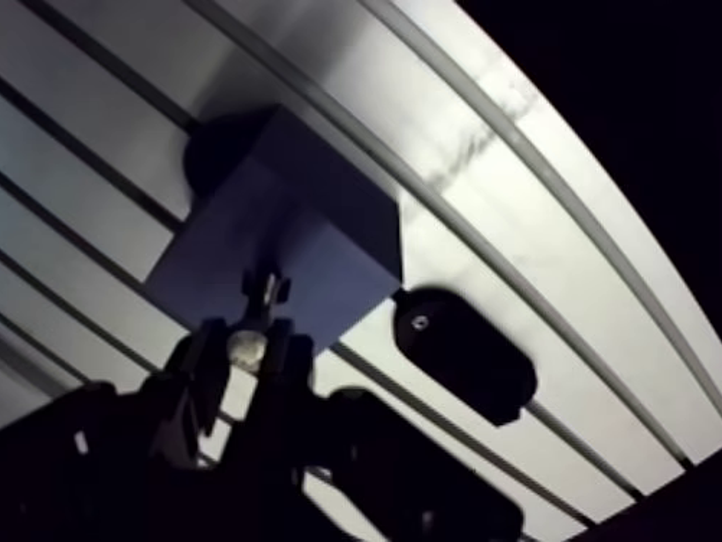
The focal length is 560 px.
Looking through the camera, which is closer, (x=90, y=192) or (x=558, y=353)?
(x=90, y=192)

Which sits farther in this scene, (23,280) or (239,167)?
(23,280)

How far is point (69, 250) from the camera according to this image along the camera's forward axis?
28.6 cm

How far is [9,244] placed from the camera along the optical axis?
285 millimetres

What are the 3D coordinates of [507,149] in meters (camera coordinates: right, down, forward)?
(0.069, -0.057, 0.248)

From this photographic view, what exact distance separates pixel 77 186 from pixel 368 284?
0.565ft

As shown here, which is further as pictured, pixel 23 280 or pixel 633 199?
pixel 23 280

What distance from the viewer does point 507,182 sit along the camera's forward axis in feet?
0.843

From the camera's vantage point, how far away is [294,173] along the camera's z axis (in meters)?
0.200

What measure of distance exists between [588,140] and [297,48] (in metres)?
0.143

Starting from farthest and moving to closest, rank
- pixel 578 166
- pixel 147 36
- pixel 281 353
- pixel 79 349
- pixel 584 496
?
pixel 584 496 > pixel 79 349 > pixel 578 166 > pixel 147 36 > pixel 281 353

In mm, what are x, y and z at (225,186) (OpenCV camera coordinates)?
(-47, -30, 188)

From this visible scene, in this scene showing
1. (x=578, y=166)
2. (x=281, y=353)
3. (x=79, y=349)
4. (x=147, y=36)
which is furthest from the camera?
(x=79, y=349)

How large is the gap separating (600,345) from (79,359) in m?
0.331

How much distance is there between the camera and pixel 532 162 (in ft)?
0.842

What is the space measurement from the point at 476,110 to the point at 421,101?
0.085 feet

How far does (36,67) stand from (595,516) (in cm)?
51.0

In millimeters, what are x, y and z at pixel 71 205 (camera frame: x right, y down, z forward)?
(-158, -37, 271)

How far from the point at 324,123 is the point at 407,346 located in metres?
0.127

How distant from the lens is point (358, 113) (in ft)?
0.794

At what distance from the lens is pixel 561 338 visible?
0.307 metres

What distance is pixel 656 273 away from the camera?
279 mm

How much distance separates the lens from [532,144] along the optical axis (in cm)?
25.2
